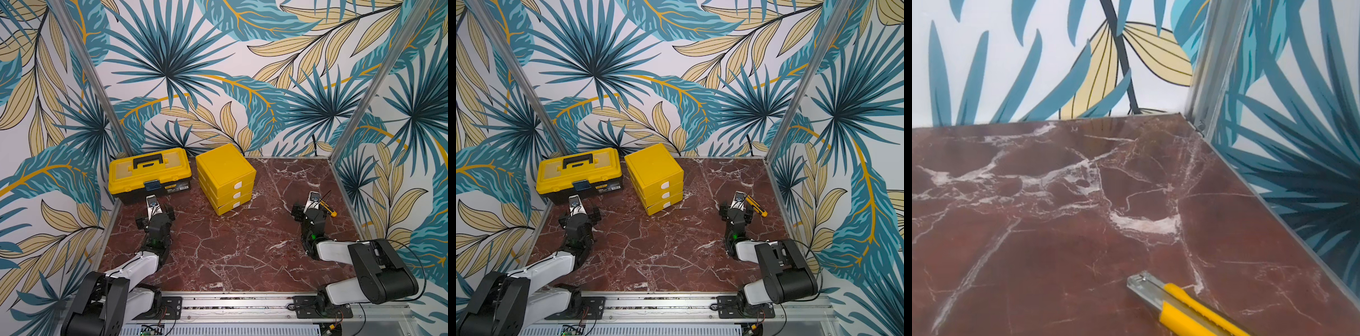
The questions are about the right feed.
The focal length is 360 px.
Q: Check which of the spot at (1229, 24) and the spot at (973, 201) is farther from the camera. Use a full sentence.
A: Checking the spot at (1229, 24) against the spot at (973, 201), the farther from the camera turns out to be the spot at (1229, 24).
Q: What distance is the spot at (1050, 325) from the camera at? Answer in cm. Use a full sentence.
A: In camera coordinates, the spot at (1050, 325) has a depth of 22.2 centimeters.
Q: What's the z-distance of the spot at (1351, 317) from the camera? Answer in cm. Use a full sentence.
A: Measured from the camera, the spot at (1351, 317) is 27.3 centimeters away.
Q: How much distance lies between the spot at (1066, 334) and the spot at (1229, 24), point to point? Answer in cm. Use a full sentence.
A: The actual distance between the spot at (1066, 334) and the spot at (1229, 24) is close to 41.6 centimeters.
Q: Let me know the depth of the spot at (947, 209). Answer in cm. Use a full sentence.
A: From the viewpoint of this photo, the spot at (947, 209) is 29.1 centimeters away.
